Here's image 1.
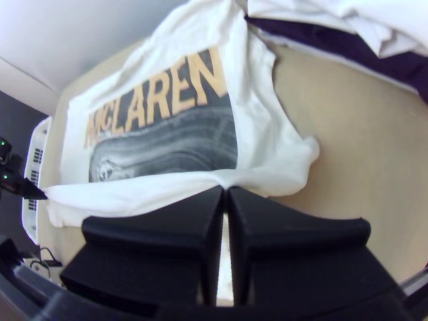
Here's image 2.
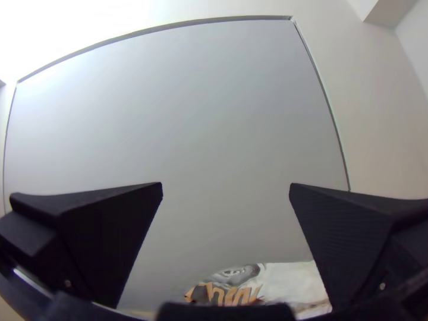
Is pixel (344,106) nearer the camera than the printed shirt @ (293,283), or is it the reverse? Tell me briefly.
That's the printed shirt @ (293,283).
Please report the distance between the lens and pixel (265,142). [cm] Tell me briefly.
Around 75 cm.
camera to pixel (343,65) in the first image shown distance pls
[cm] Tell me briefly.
About 22 cm.
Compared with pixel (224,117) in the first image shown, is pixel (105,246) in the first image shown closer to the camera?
Yes
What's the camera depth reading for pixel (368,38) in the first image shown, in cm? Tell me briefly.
Around 14 cm.
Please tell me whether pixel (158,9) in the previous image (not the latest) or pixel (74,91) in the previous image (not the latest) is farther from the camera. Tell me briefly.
That's pixel (74,91) in the previous image (not the latest).
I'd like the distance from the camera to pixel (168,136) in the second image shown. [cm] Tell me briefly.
Looks like 76 cm.
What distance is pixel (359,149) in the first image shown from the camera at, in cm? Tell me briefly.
Maybe 20 cm.
